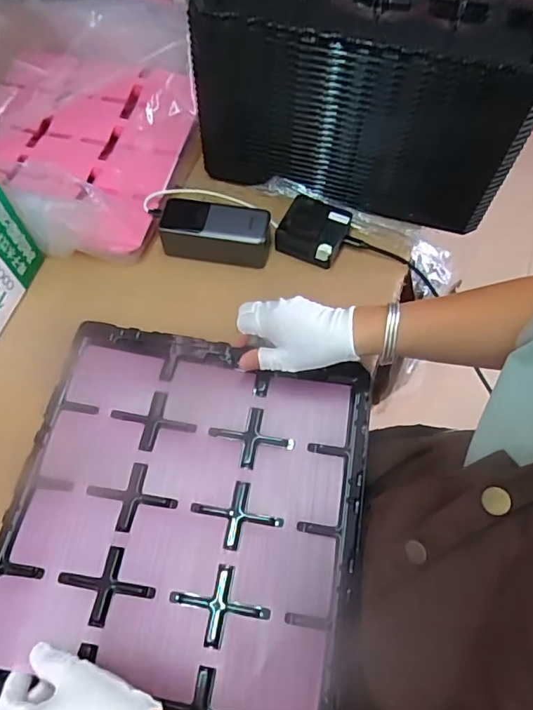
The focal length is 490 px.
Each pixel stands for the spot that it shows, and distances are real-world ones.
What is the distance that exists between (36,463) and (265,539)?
243 millimetres

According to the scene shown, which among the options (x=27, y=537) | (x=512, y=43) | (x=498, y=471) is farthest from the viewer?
(x=512, y=43)

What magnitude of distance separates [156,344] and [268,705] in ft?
1.211

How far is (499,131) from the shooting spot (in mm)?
537

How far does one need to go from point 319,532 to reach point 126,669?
8.06 inches

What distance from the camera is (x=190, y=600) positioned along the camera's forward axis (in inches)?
16.79

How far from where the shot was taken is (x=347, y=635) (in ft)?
1.351

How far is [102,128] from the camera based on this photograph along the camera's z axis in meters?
0.708

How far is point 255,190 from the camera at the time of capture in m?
0.680

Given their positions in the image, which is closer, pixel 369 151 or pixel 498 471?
pixel 498 471

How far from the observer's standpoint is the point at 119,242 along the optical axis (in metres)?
0.598

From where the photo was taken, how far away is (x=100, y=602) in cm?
42.8

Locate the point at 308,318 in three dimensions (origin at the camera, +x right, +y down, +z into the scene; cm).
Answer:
(4.3, -3.3, 50.1)

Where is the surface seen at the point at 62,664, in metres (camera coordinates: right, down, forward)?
(-0.160, 0.246, 0.369)

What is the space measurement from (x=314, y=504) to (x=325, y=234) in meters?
0.318

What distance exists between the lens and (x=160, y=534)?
458 millimetres

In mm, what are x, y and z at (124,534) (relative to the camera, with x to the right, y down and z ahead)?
(-136, 175, 458)

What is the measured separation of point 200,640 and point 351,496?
18.9cm

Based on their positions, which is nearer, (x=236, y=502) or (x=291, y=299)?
(x=236, y=502)

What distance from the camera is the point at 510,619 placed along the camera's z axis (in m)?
0.277

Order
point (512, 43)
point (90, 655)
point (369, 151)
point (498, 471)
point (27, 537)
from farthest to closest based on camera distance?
1. point (369, 151)
2. point (512, 43)
3. point (27, 537)
4. point (90, 655)
5. point (498, 471)

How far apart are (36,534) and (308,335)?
326mm

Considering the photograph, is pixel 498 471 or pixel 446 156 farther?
pixel 446 156
